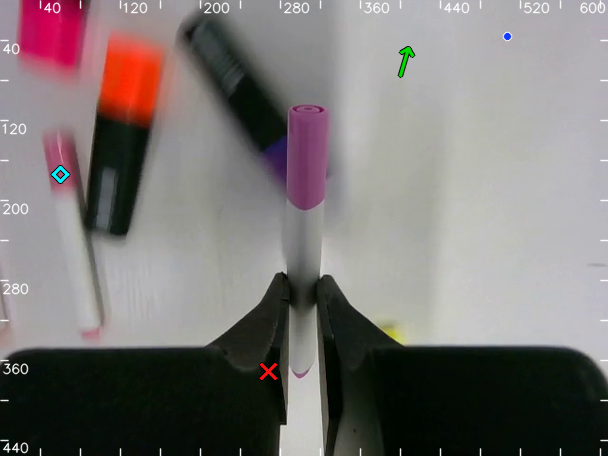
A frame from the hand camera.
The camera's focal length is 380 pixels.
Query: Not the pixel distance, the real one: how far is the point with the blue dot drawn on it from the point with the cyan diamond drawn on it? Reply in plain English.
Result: Roughly 0.244 metres.
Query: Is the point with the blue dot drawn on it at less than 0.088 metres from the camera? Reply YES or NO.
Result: NO
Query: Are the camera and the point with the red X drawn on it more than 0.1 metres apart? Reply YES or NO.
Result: NO
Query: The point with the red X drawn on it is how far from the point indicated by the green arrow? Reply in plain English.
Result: Close to 0.182 metres.
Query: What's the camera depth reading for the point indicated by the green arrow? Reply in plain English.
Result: Close to 0.190 metres.
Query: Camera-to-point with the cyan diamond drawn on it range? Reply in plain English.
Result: It's about 0.195 metres away.
